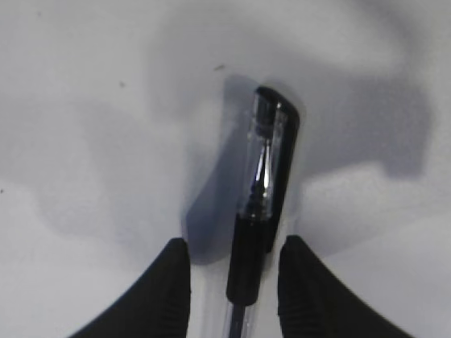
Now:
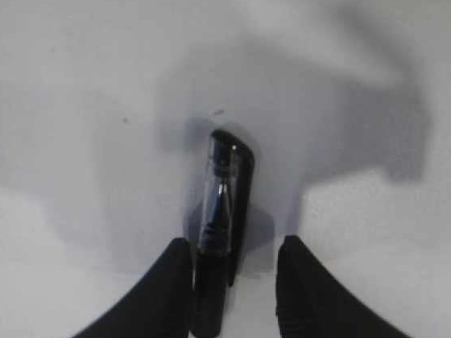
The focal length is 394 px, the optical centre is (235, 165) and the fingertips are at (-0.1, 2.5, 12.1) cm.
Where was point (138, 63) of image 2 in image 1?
[130, 20]
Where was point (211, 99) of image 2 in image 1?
[211, 54]
